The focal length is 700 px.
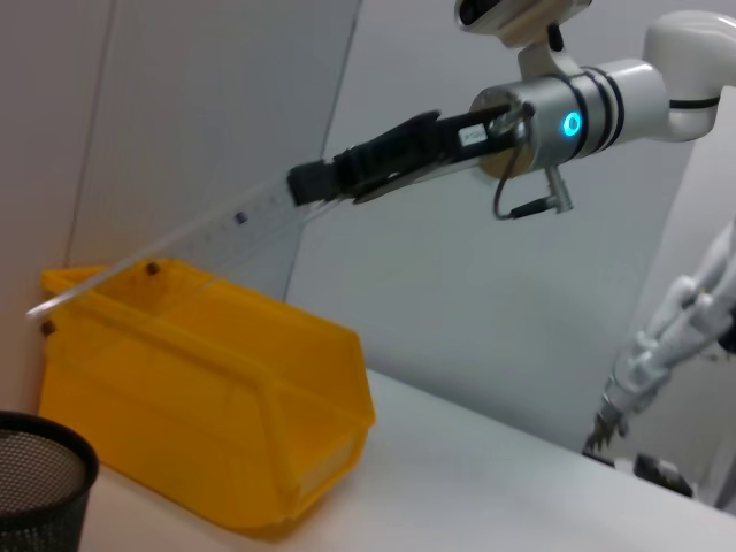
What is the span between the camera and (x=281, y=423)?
0.429 m

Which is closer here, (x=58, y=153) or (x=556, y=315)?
(x=58, y=153)

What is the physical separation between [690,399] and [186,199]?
7.398ft

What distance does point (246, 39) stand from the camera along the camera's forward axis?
0.618m

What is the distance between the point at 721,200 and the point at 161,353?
7.542 feet

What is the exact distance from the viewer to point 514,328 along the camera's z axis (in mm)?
801

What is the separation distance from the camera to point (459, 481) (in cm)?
61.9

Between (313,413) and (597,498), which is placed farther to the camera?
(597,498)

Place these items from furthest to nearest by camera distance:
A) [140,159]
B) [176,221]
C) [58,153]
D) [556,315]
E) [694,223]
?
[694,223] > [556,315] > [176,221] > [140,159] > [58,153]

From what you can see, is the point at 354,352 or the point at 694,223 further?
the point at 694,223

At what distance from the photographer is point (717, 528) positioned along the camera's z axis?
0.678 metres

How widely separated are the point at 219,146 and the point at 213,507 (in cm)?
32.2

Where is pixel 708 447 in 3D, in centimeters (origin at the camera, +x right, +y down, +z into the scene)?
(118.5, 57.5, 240.8)

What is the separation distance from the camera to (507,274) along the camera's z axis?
0.796 m

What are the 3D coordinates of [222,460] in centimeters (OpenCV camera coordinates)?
(-8.7, 11.5, 44.4)

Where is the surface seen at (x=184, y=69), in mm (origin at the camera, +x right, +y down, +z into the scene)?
(-137, -164, 551)

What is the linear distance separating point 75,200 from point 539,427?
55.9cm

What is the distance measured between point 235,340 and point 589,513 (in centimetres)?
35.0

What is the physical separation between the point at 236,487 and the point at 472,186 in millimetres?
472

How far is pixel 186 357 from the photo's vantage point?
0.442m

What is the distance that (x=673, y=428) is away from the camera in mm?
2449

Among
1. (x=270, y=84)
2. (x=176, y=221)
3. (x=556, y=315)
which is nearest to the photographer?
(x=176, y=221)

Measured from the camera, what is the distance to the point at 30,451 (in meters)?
0.324
